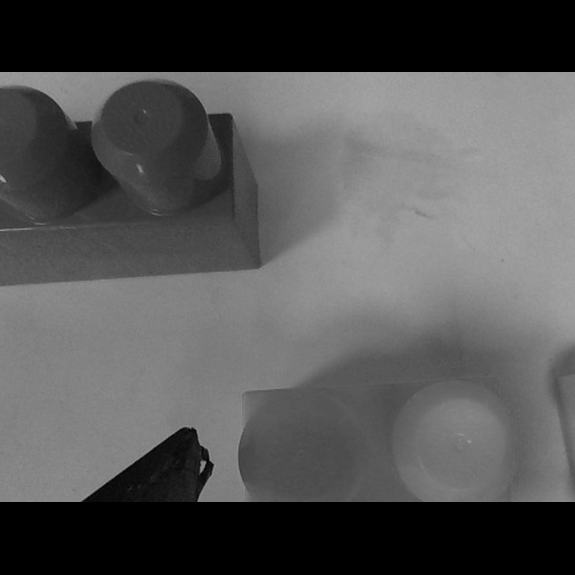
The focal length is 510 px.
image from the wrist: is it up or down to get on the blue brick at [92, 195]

Up.

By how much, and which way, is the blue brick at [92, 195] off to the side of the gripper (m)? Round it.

0.08 m to the left.

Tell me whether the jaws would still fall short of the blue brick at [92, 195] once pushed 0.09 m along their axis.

No.

